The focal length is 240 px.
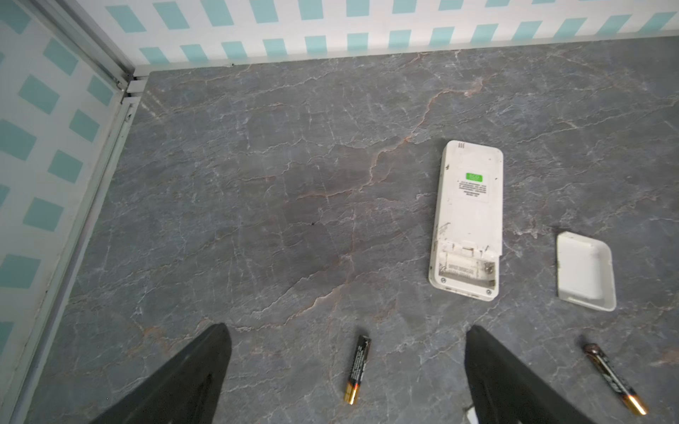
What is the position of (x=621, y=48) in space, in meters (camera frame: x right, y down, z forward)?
(0.354, -0.186, 0.301)

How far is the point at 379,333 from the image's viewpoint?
0.652 feet

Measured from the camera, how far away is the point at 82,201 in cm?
30.1

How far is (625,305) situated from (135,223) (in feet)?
1.499

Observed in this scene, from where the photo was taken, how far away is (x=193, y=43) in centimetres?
33.5

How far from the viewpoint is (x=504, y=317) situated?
0.199 meters

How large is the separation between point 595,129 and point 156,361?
18.94 inches

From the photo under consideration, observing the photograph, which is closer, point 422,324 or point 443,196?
point 422,324

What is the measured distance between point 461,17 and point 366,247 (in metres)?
0.319

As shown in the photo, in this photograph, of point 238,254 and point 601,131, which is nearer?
point 238,254

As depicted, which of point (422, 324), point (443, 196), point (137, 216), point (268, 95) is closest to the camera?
point (422, 324)

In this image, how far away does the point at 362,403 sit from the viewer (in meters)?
0.182

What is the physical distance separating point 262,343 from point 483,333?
0.177m

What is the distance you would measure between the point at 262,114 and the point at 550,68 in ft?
1.181

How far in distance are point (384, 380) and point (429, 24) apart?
0.394m

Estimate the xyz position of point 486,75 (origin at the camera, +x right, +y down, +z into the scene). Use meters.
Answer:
(0.176, -0.150, 0.294)

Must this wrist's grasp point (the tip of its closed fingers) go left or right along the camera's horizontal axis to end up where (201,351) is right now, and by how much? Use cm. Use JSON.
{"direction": "left", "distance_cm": 4.6}

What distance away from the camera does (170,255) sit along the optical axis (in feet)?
0.756

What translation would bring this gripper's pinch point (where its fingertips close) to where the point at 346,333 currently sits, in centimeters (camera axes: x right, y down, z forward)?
(0.3, 5.0, 10.6)

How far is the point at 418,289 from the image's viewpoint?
210 mm

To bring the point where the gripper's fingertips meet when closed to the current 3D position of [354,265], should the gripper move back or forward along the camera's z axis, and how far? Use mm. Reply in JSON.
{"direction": "forward", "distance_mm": 125}

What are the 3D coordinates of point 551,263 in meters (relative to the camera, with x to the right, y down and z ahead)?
(0.187, 0.050, 0.213)

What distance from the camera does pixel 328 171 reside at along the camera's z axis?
0.256 metres

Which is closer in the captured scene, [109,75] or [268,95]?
[268,95]

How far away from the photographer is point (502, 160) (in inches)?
9.19

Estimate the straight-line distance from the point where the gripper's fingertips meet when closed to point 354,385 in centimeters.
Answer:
11.4

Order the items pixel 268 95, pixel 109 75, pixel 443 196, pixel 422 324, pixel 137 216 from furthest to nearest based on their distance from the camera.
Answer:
pixel 109 75, pixel 268 95, pixel 137 216, pixel 443 196, pixel 422 324
